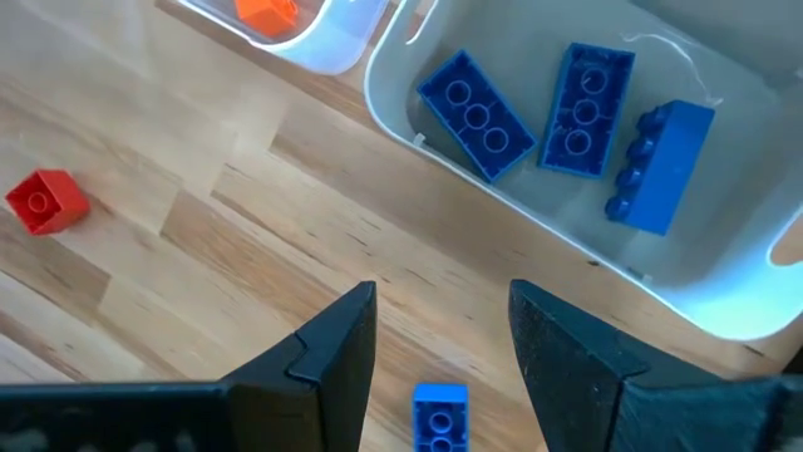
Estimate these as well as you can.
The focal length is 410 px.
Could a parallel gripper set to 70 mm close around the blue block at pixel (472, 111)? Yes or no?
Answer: yes
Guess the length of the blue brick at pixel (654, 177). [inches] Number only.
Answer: 2.5
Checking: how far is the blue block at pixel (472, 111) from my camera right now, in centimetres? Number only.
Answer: 22.1
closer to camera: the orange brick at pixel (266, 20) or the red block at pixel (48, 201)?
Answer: orange brick
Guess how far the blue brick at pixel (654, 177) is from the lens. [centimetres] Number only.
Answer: 20.2
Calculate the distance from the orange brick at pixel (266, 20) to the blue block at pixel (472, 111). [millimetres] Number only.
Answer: 128
